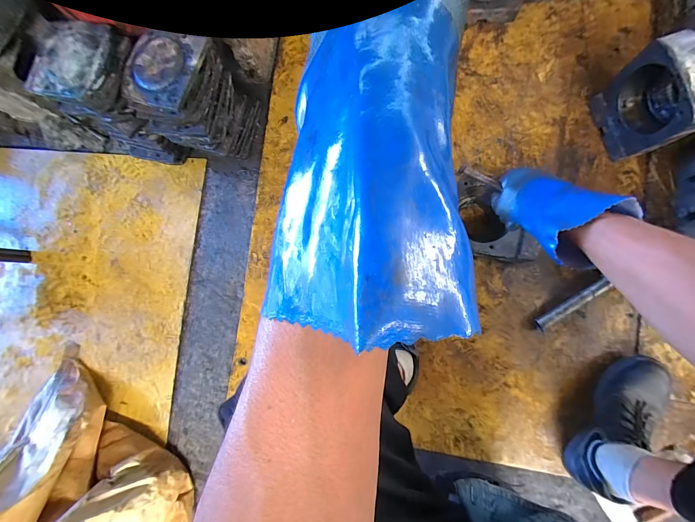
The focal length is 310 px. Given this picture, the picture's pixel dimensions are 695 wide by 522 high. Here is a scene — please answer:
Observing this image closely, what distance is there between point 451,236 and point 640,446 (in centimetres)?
71.9

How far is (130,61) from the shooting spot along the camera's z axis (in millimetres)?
582

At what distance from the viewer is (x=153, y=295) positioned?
0.774 m

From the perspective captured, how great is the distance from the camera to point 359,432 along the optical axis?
0.151 metres

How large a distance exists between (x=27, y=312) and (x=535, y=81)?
130.7cm

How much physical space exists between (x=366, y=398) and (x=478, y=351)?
61.3cm

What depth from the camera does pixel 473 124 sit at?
725mm

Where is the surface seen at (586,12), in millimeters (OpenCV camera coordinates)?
(549, -570, 711)

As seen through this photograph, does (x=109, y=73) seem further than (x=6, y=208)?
No

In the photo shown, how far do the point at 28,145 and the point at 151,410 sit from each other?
0.800 m

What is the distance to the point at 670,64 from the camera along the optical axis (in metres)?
0.512

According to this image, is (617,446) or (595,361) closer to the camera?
(617,446)

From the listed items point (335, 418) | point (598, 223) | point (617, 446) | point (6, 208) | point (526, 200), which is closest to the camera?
point (335, 418)

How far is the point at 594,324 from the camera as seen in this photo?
0.650 metres

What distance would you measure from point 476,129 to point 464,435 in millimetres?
686

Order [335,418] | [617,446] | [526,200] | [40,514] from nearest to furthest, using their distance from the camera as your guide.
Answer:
[335,418]
[526,200]
[617,446]
[40,514]

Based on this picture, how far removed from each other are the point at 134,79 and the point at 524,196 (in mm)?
693

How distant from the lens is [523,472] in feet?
2.105

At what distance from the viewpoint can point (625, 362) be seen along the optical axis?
0.620m

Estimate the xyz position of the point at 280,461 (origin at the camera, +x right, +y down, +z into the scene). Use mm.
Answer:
(-30, 89, 137)

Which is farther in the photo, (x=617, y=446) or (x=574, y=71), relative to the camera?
(x=574, y=71)

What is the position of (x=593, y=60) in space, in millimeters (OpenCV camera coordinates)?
(556, -452, 700)

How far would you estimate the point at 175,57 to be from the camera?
22.07 inches
